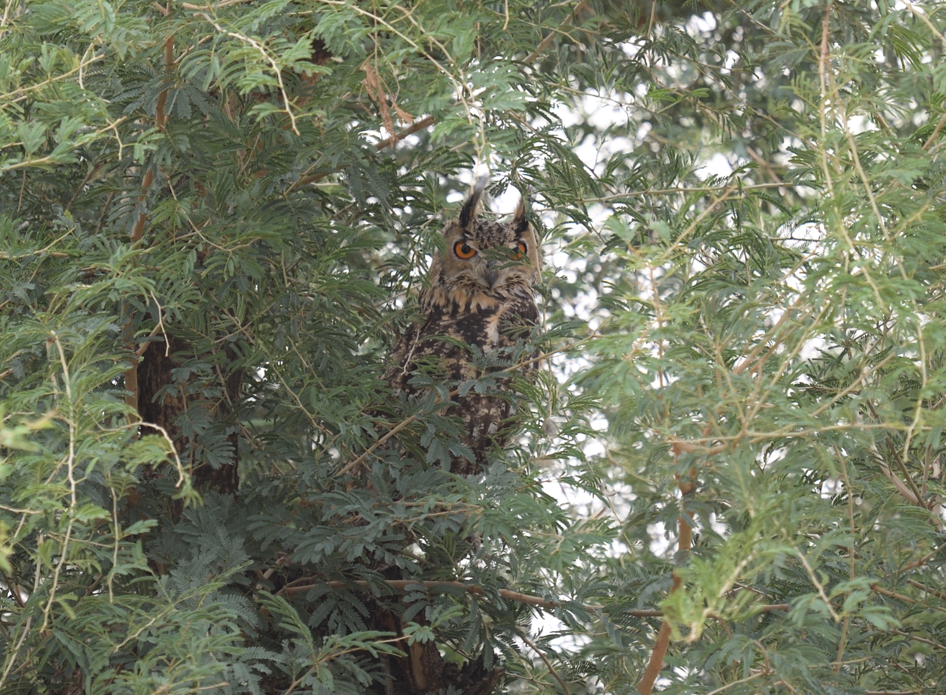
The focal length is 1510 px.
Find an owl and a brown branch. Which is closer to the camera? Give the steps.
Owl: at (473, 319), depth ≈ 253.7 cm
Brown branch: at (480, 592), depth ≈ 200.9 cm
Comparison: 200.9 < 253.7
Closer: brown branch
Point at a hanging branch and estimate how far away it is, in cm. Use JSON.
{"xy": [140, 231], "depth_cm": 191.4}
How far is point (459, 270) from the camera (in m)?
2.599
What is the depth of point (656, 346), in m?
1.662
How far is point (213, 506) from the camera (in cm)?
198.0
